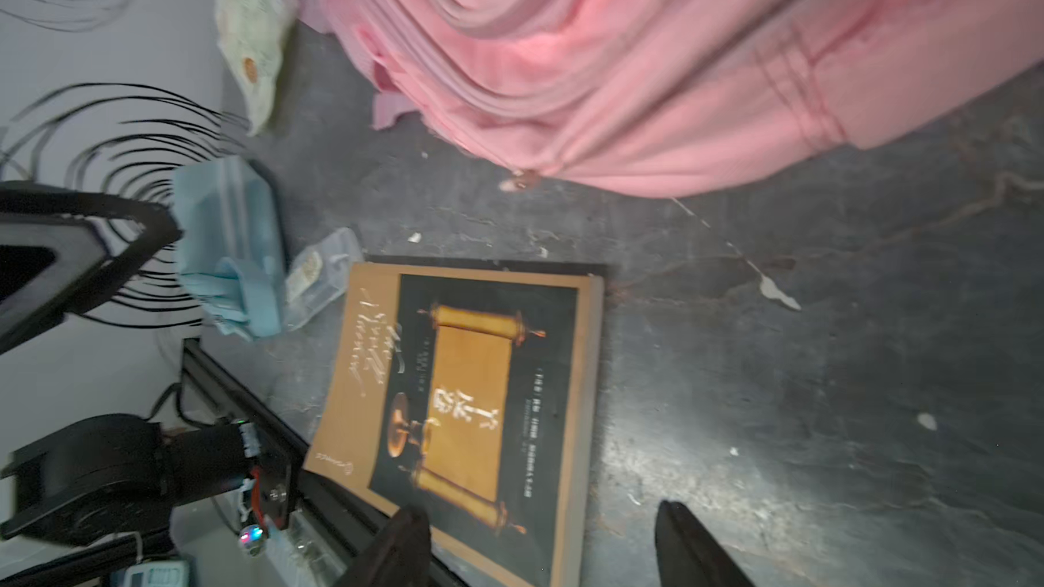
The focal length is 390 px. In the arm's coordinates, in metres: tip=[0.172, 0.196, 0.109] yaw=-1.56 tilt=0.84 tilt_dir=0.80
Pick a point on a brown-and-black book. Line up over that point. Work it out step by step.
Brown-and-black book: at (454, 429)
Going straight down, the gripper lands at: (667, 441)
Error right in the picture ≈ -0.115 m
Error up in the picture ≈ -0.007 m (measured in the arm's xy plane; from this camera angle, the point appears above the landing spot)
Picture right, in the arm's axes = (cos(yaw), sin(yaw)) = (cos(-1.56), sin(-1.56)) = (0.011, -1.000)
Picture up, in the arm's axes = (-sin(yaw), cos(yaw)) = (1.000, 0.011)
Move = error right × picture right + error up × picture up = -0.115 × (0.011, -1.000) + (-0.007) × (1.000, 0.011) = (-0.008, 0.115) m
Target = tip + move = (0.172, 0.196) + (-0.008, 0.115) = (0.164, 0.311) m
Distance to move = √((-0.008)² + 0.115²) = 0.115 m
Lined up before the move (within 0.02 m)? 0.115 ≥ 0.02, so no
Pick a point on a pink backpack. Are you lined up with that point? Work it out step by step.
Pink backpack: at (642, 77)
Going straight down, the gripper lands at: (667, 441)
Error right in the picture ≈ 0.022 m (measured in the arm's xy plane; from this camera angle, the point appears left of the landing spot)
Error up in the picture ≈ 0.107 m
Picture right, in the arm's axes = (cos(yaw), sin(yaw)) = (cos(-1.56), sin(-1.56)) = (0.011, -1.000)
Picture up, in the arm's axes = (-sin(yaw), cos(yaw)) = (1.000, 0.011)
Move = error right × picture right + error up × picture up = 0.022 × (0.011, -1.000) + 0.107 × (1.000, 0.011) = (0.107, -0.021) m
Target = tip + move = (0.172, 0.196) + (0.107, -0.021) = (0.279, 0.175) m
Distance to move = √(0.107² + (-0.021)²) = 0.109 m
Lined up (within 0.02 m)? 0.109 ≥ 0.02, so no
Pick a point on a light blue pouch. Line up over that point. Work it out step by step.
Light blue pouch: at (224, 211)
Going straight down, the gripper lands at: (667, 441)
Error right in the picture ≈ -0.413 m
Error up in the picture ≈ 0.159 m
Picture right, in the arm's axes = (cos(yaw), sin(yaw)) = (cos(-1.56), sin(-1.56)) = (0.011, -1.000)
Picture up, in the arm's axes = (-sin(yaw), cos(yaw)) = (1.000, 0.011)
Move = error right × picture right + error up × picture up = -0.413 × (0.011, -1.000) + 0.159 × (1.000, 0.011) = (0.154, 0.415) m
Target = tip + move = (0.172, 0.196) + (0.154, 0.415) = (0.326, 0.611) m
Distance to move = √(0.154² + 0.415²) = 0.443 m
Lined up before the move (within 0.02 m)? 0.443 ≥ 0.02, so no
